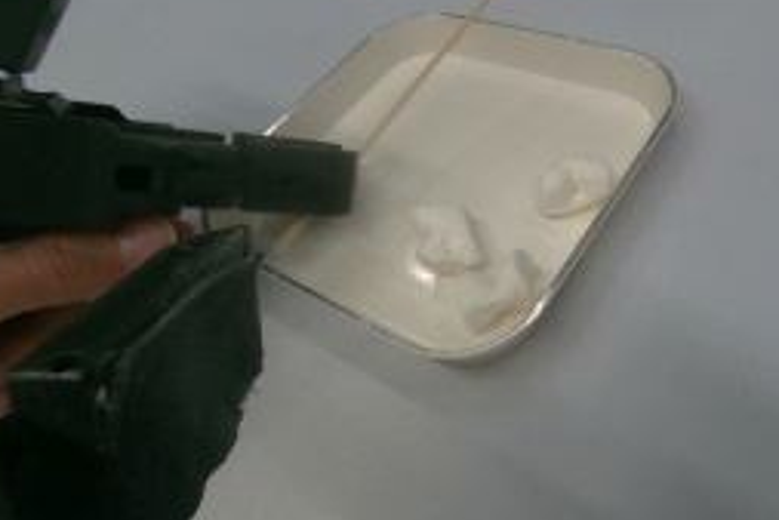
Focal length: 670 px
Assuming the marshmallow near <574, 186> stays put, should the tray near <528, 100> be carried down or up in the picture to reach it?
down
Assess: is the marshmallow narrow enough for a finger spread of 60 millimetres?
yes
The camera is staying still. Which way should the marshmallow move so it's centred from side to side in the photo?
left
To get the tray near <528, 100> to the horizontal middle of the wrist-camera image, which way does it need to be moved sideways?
left
